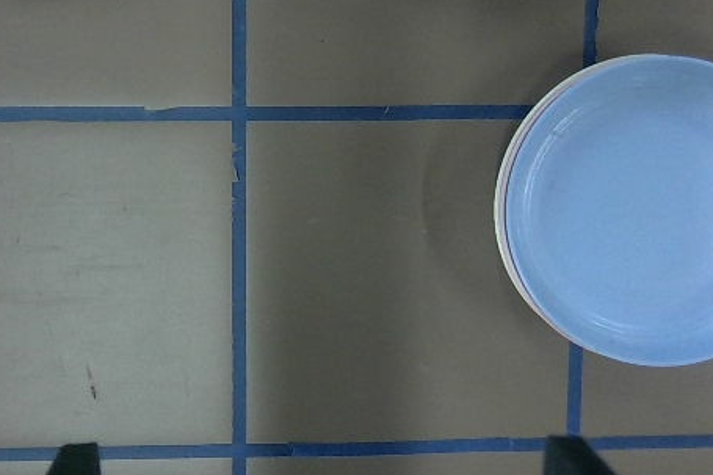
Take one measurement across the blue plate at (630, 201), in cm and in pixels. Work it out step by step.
Physical size ≈ 20.4 cm
Opposite edges: (629, 57), (629, 361)
Size in pixels = 361 - 57 = 304 px
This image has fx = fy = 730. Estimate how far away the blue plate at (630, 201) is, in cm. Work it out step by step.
Distance = focal length · physical size / size in pixels = 730 · 20.4 / 304 = 49.0 cm
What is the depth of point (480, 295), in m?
0.524
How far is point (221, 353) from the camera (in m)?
0.524
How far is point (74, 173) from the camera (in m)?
0.505
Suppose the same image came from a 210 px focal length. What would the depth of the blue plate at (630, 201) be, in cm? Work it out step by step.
Distance = focal length · physical size / size in pixels = 210 · 20.4 / 304 = 14.1 cm
